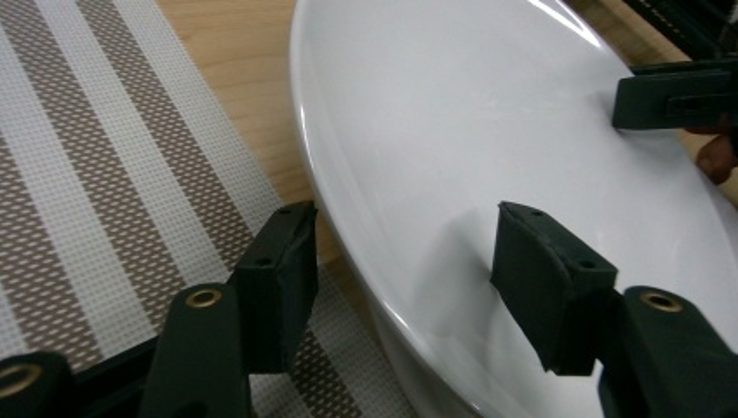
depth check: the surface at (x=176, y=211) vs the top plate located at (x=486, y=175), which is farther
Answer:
It's the top plate located at (x=486, y=175).
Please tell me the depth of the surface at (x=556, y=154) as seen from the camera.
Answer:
Depth: 17.9 centimeters.
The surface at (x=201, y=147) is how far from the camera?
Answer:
Roughly 12.5 centimeters from the viewpoint.
